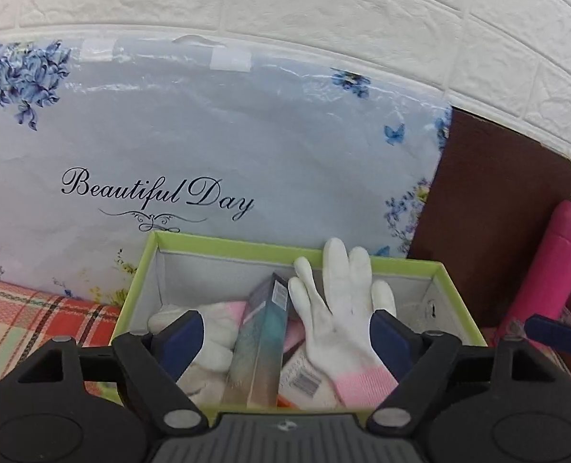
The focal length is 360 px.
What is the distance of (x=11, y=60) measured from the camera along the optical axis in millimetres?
210

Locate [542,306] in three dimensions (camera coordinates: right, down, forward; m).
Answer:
(0.291, 0.085, 0.319)

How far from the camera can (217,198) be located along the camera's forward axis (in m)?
0.292

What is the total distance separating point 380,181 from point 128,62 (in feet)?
0.754

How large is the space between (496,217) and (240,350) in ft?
0.941

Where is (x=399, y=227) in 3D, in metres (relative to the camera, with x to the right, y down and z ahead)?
(0.107, -0.004, 0.323)

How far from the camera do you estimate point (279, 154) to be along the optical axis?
278 millimetres

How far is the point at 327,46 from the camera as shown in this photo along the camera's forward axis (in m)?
0.259

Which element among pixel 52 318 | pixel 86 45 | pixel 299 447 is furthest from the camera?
pixel 52 318

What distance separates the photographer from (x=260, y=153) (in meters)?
0.276

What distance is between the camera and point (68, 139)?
0.251 metres

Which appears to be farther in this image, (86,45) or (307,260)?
(307,260)

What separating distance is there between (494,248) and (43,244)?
0.483m

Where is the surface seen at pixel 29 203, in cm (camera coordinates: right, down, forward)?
(-24.5, -2.7, 27.4)

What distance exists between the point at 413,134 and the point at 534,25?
0.193 metres

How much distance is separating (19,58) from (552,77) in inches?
20.37

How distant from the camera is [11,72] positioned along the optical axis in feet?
0.698

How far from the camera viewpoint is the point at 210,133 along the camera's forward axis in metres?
0.264

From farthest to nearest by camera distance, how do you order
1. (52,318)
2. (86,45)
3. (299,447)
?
(52,318)
(86,45)
(299,447)

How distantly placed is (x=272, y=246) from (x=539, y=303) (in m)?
0.308

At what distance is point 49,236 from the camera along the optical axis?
0.969 ft

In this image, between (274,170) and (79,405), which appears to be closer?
(79,405)
